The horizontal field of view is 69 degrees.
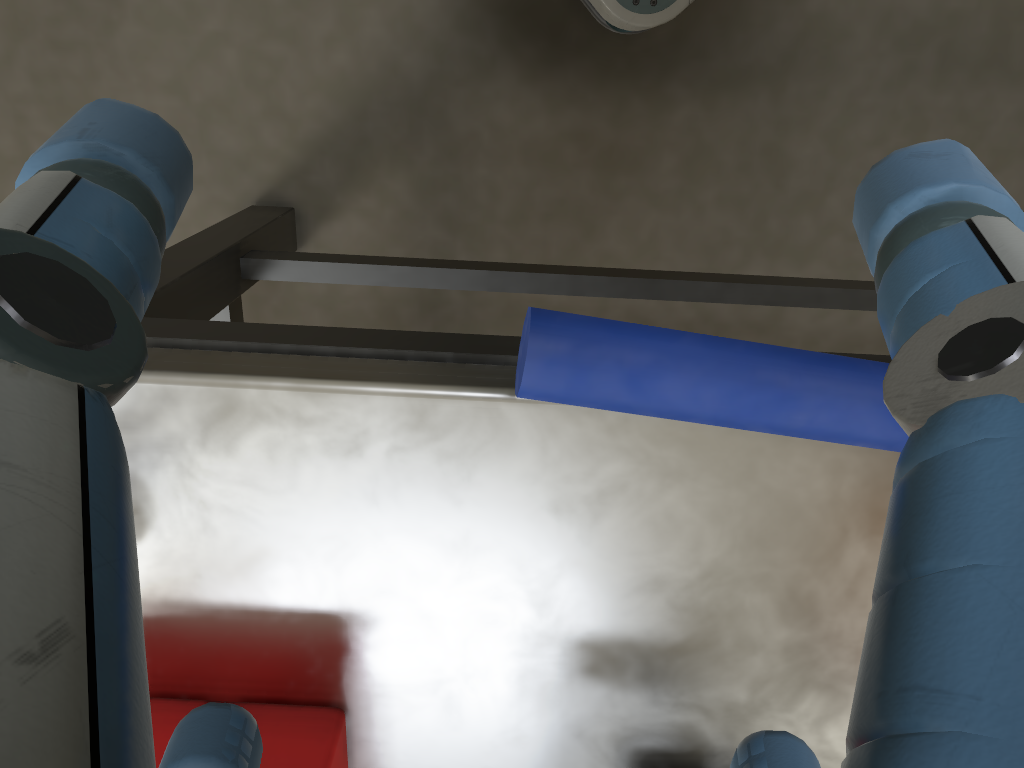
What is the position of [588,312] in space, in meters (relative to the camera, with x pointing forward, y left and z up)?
(1.336, -0.137, 0.128)

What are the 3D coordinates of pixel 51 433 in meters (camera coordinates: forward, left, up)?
(0.063, 0.039, -0.004)

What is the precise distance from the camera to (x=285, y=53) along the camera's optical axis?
1180 mm

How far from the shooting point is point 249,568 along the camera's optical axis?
20.87 inches

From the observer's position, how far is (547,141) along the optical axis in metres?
1.223

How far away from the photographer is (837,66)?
1.169 meters

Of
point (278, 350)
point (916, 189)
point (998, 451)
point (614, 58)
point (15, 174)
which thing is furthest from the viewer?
point (15, 174)

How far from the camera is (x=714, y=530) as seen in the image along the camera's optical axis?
0.509m

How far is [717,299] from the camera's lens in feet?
3.422

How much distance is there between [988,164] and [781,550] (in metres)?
1.037

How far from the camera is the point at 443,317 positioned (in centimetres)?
134.6

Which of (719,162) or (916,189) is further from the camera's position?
(719,162)

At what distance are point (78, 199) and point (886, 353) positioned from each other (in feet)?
4.787

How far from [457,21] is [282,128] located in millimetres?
332

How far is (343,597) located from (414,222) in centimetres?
85.9

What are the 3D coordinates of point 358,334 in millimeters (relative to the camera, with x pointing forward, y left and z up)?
(540, 111, 36)

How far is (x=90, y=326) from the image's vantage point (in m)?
0.076

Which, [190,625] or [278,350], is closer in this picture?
[278,350]

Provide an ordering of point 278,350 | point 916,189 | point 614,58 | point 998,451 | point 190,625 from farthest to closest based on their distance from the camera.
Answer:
point 614,58 → point 190,625 → point 278,350 → point 916,189 → point 998,451

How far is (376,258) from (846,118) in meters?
0.781

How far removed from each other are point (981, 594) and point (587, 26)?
124.0 cm

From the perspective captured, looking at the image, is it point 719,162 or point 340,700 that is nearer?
point 340,700

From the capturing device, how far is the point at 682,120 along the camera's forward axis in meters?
1.206
